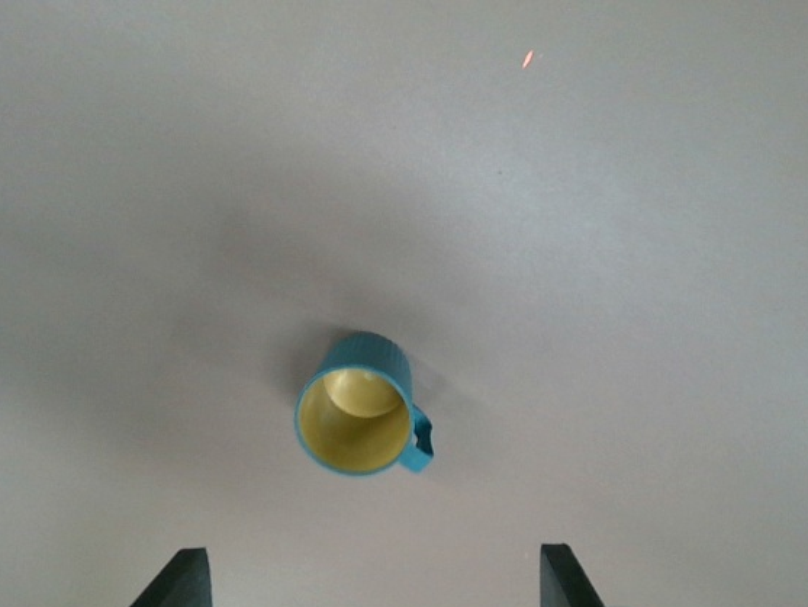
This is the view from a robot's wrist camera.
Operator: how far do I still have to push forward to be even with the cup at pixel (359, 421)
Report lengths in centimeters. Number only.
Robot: 30.0
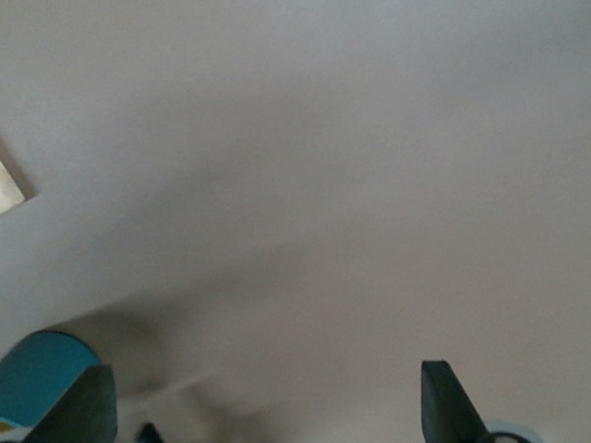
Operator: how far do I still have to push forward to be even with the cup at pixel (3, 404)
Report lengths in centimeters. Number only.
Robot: 15.1
